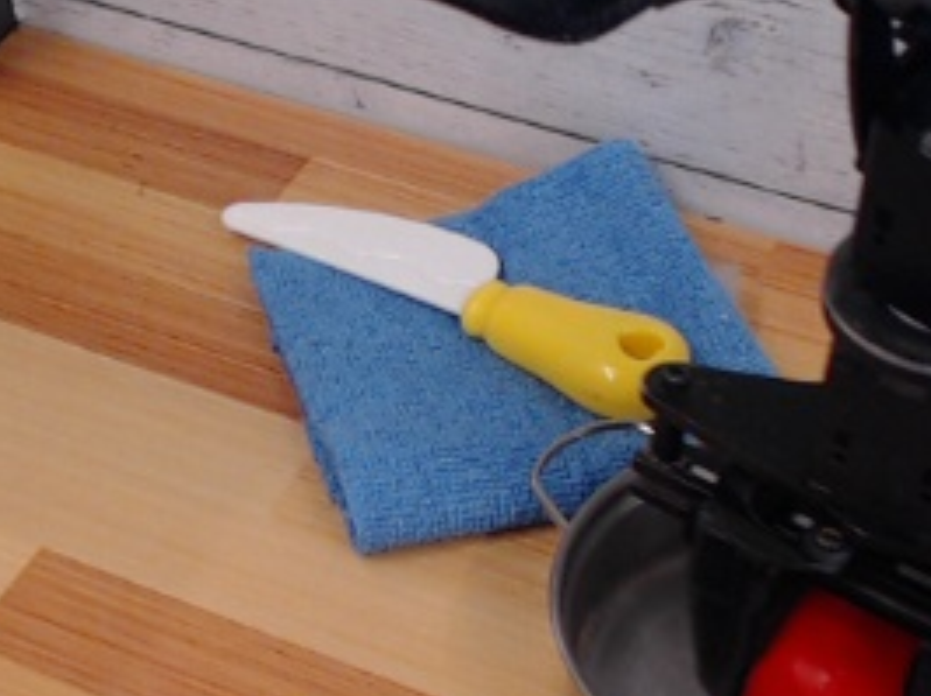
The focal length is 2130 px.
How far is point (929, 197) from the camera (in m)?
0.325
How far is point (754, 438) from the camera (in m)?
0.387
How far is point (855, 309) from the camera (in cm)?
34.3
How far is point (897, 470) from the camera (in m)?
0.360
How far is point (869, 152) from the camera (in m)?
0.332
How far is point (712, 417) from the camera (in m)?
0.391
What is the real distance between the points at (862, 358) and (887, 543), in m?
0.043
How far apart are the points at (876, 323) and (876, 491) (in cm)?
3.8
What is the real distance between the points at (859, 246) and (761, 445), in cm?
5.5
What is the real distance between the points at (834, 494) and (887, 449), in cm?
1.7
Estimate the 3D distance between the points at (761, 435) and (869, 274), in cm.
5.2
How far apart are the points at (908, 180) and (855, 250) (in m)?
0.019
